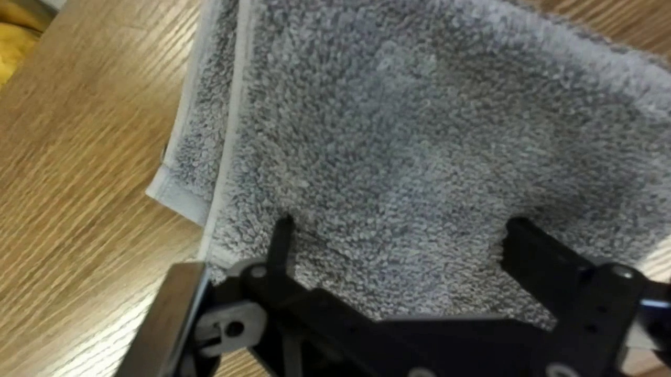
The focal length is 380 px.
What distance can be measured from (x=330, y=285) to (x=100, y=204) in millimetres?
126

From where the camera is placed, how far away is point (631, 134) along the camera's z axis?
0.435 ft

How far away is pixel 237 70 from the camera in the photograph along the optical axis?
147 mm

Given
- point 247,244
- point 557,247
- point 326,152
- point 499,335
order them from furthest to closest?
point 247,244, point 326,152, point 557,247, point 499,335

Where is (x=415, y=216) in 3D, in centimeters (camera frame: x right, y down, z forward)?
(3.2, 1.1, 15.9)

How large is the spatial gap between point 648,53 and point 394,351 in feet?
0.453

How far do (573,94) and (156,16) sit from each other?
16.0cm

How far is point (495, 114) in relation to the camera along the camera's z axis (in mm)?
140

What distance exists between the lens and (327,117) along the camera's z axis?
5.73 inches

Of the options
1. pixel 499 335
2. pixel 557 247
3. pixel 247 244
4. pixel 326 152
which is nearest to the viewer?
pixel 499 335

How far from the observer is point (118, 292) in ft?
0.712

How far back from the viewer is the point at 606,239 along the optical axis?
152mm

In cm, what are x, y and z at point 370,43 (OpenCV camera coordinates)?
(1.2, -5.2, 13.6)

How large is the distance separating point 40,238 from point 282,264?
171mm

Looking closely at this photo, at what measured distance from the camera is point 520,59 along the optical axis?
0.130 m

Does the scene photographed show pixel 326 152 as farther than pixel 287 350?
Yes

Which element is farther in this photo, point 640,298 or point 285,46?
point 285,46

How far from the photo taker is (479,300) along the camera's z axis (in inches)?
6.69

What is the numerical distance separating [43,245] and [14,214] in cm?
2.2

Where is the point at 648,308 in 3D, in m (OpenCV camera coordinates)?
(0.088, 0.034, 0.110)

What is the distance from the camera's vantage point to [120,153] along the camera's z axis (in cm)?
18.5

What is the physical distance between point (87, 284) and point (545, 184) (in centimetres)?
23.9

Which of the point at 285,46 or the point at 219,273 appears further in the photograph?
the point at 219,273
